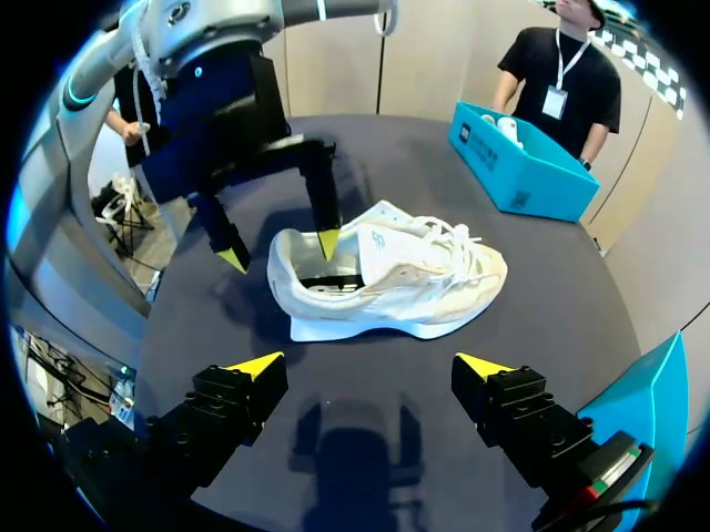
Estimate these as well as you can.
What is the distance between the camera and the spot at (402, 204)?
[A] 40.6cm
[B] 20.3cm
Answer: [A] 40.6cm
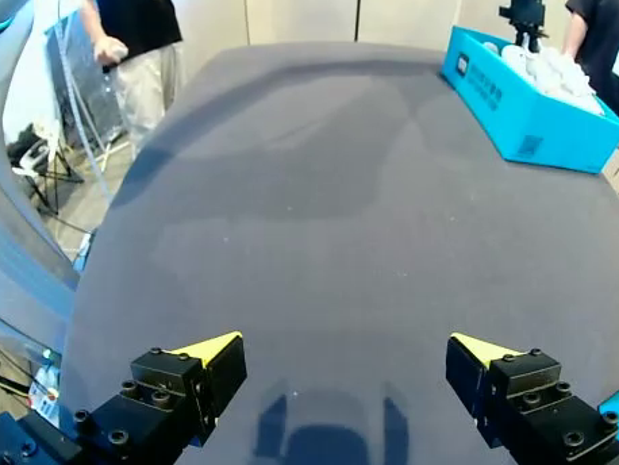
What is the distance between the camera and the spot at (441, 12)?
[A] 212.9cm
[B] 35.6cm
[C] 64.6cm
[D] 117.3cm
Answer: [D] 117.3cm
